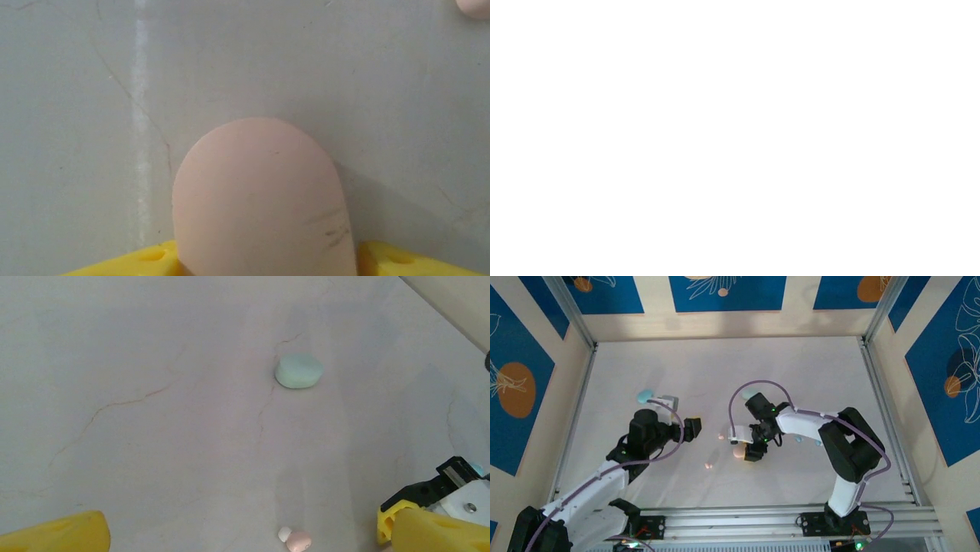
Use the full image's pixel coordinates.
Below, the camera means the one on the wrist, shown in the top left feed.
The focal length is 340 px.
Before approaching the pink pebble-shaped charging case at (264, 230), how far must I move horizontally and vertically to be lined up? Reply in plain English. Slide 0.003 meters left and 0.024 meters up.
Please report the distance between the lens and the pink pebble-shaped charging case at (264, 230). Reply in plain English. Around 0.069 meters.
